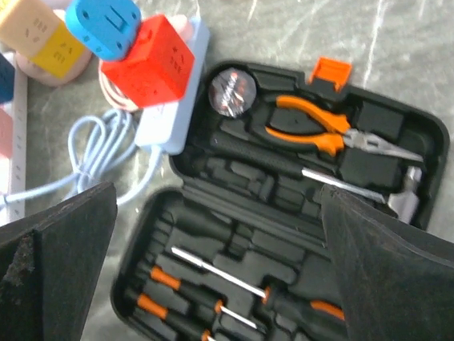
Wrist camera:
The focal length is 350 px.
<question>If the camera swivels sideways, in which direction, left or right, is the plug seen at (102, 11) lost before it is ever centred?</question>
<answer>Right</answer>
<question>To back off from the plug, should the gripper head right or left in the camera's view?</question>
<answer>Right</answer>
